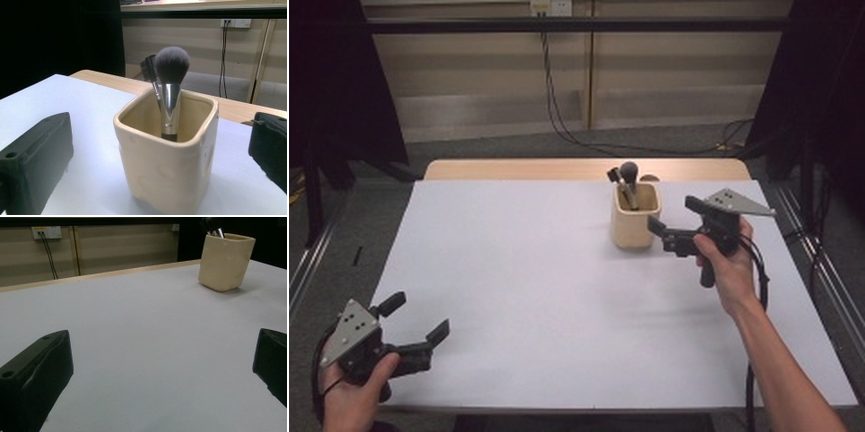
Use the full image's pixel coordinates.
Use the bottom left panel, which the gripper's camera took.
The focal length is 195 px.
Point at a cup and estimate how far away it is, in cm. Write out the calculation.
Position in the image: (224, 263)
Edges: (202, 257), (246, 266)
Span in the image = sqrt((246 - 202)**2 + (266 - 257)**2) = 45 px
True span ~ 9.6 cm
Distance from the camera = focal length * true span / span in the image = 195 * 9.6 / 45 = 41.6 cm
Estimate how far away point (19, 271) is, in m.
1.277
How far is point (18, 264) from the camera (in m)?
1.257
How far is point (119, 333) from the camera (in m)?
0.287
